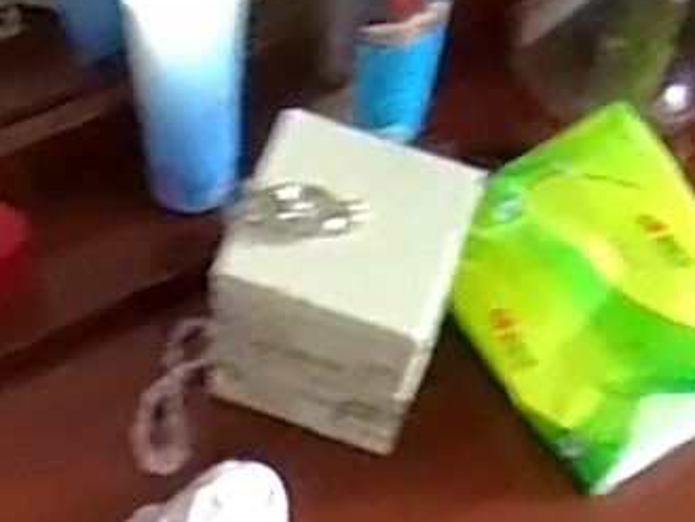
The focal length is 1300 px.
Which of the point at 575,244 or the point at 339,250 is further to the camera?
the point at 575,244

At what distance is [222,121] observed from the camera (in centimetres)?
55.9

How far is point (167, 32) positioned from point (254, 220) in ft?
0.252

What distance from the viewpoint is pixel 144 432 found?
545 millimetres

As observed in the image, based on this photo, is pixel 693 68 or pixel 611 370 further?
pixel 693 68

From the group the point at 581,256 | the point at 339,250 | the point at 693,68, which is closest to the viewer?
the point at 339,250

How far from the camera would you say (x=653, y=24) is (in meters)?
0.633

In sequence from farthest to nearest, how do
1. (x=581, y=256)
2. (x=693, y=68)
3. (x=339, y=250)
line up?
(x=693, y=68) > (x=581, y=256) > (x=339, y=250)

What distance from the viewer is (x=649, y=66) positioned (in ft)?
2.083

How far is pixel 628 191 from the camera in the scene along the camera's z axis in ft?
1.817

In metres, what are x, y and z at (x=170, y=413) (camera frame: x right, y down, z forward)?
(-0.076, 0.065, 0.554)

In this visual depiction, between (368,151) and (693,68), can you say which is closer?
(368,151)

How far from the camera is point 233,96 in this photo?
55.0 cm

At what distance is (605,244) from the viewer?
0.533m

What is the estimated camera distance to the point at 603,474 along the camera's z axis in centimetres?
54.5

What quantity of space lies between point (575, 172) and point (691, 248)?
58 mm

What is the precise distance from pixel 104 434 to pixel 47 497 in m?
0.041

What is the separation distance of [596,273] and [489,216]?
0.052 m

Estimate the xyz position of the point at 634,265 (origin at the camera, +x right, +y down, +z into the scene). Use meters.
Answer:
(0.116, 0.002, 0.529)

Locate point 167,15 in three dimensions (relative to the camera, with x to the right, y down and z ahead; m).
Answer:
(-0.066, -0.090, 0.478)

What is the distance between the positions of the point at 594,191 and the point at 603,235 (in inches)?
1.02

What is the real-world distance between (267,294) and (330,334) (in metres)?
0.028

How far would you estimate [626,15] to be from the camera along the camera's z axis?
2.087 ft
